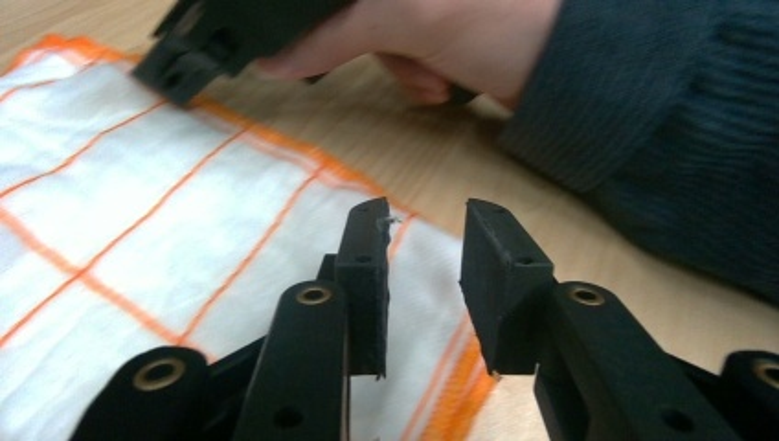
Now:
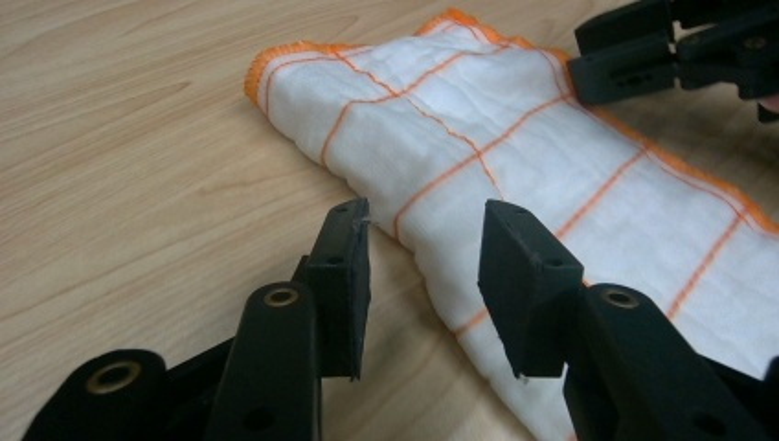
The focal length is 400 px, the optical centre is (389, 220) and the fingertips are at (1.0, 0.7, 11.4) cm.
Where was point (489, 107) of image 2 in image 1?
[53, 138]
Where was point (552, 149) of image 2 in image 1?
[115, 165]
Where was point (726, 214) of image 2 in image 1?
[298, 177]
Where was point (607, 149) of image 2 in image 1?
[190, 146]
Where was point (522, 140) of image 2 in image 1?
[84, 165]
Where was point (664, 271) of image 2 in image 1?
[213, 258]
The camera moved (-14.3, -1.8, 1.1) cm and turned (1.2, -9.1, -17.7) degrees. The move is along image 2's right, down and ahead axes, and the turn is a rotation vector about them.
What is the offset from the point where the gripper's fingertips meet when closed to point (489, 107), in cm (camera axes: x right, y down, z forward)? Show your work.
In image 1: (53, 138)
Lens distortion: small
Without the rotation = (53, 138) rotated by (-1.2, 9.1, 17.7) degrees = (184, 76)
Shift in x = 184 − 489 = -305 px
Pixels from centre = 184 − 389 = -205 px
Depth = (focal length × move right − pixels from centre × move ahead) ÷ shift = (400 × (-14.3) − (-205) × 1.1) ÷ (-305) = (-5720 − (-225.5)) ÷ (-305) = -5494.5 ÷ (-305) = 18.0 cm
Right of the camera = (x − centre x) × depth ÷ focal length = (489 − 389) × 18.0 ÷ 400 = 4.5 cm
Down from the camera = (y − centre y) × depth ÷ focal length = (107 − 220) × 18.0 ÷ 400 = -5.1 cm
Offset = (right, down, depth) − fingertips = (4.5, -5.1, 18.0) − (1.0, 0.7, 11.4) = (3.5, -5.8, 6.6) cm
Between the fingers? no
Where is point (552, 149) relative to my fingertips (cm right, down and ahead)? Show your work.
In image 1: (115, 165)
Lens distortion: small
Without the rotation = (115, 165) rotated by (-1.2, 9.1, 17.7) degrees = (225, 113)
Shift in x = 225 − 552 = -327 px
Pixels from centre = 225 − 389 = -164 px
Depth = (focal length × move right − pixels from centre × move ahead) ÷ shift = (400 × (-14.3) − (-164) × 1.1) ÷ (-327) = (-5720 − (-180.4)) ÷ (-327) = -5539.6 ÷ (-327) = 16.9 cm
Right of the camera = (x − centre x) × depth ÷ focal length = (552 − 389) × 16.9 ÷ 400 = 6.9 cm
Down from the camera = (y − centre y) × depth ÷ focal length = (149 − 220) × 16.9 ÷ 400 = -3.0 cm
Offset = (right, down, depth) − fingertips = (6.9, -3.0, 16.9) − (1.0, 0.7, 11.4) = (5.9, -3.7, 5.5) cm
Between the fingers? no
